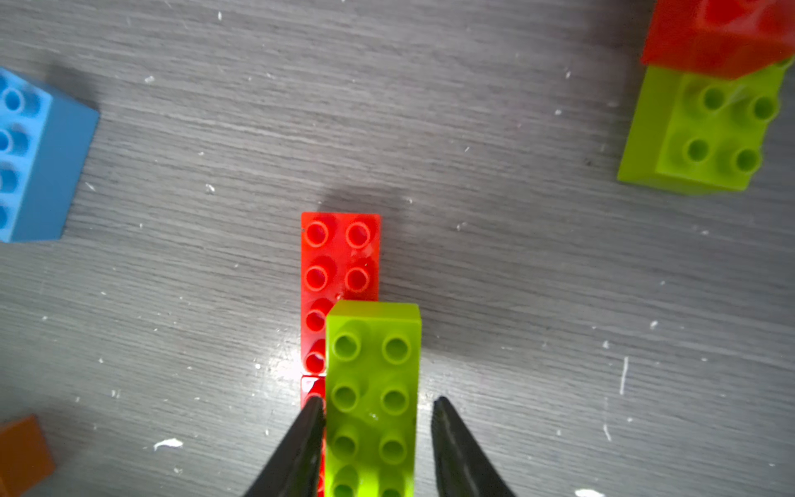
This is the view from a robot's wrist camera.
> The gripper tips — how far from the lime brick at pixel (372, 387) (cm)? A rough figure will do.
approximately 2 cm
